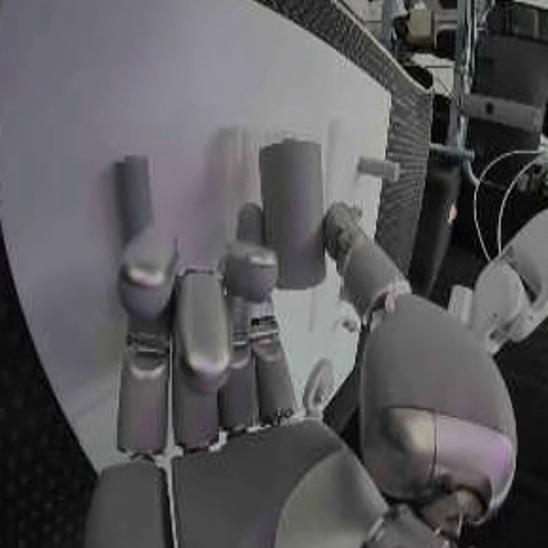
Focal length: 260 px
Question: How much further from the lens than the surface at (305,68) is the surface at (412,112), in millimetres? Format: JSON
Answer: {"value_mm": 221}

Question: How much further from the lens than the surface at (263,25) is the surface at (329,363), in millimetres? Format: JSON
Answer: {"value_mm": 191}

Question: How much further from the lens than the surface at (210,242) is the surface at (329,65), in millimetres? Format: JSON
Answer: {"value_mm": 35}

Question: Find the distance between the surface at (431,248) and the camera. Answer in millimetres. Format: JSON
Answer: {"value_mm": 1169}

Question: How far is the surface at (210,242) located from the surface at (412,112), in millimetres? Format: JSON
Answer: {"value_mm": 435}

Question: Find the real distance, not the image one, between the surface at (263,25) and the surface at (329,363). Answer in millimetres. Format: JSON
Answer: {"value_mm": 301}

